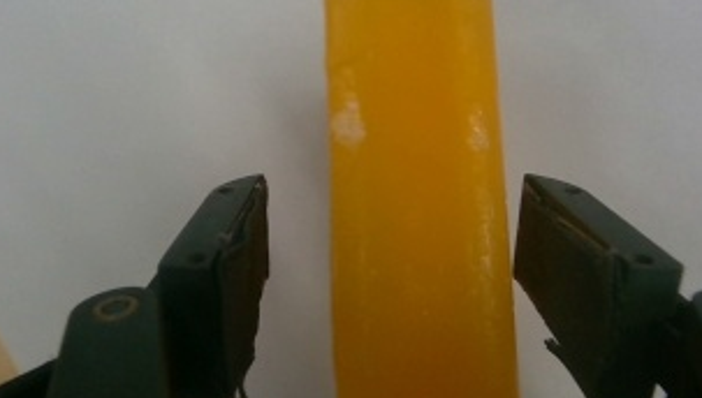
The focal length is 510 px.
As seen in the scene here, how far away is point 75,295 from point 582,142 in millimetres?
153

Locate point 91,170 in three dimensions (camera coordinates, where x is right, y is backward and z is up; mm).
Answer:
(-78, -150, 9)

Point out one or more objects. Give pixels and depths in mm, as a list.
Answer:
- pale grey table mat [35, 47]: 154 mm
- long orange plastic block [420, 220]: 76 mm

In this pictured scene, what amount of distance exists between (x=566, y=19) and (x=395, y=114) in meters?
0.094

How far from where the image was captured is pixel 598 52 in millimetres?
143

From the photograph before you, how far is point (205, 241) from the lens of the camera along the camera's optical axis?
0.076 m

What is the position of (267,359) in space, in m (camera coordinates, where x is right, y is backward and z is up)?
(-0.024, -0.144, -0.046)

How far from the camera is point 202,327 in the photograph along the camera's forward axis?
7.1cm

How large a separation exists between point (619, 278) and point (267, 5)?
12.4 cm

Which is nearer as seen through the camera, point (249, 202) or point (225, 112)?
point (249, 202)

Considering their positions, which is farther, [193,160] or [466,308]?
[193,160]

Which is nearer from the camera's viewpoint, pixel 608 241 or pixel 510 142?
pixel 608 241

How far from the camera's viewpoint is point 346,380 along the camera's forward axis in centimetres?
7.6

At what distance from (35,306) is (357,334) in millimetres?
120

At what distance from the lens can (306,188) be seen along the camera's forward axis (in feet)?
0.480

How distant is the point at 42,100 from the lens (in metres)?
0.153

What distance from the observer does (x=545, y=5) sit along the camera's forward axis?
14.5 centimetres

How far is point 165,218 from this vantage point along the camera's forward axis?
148mm
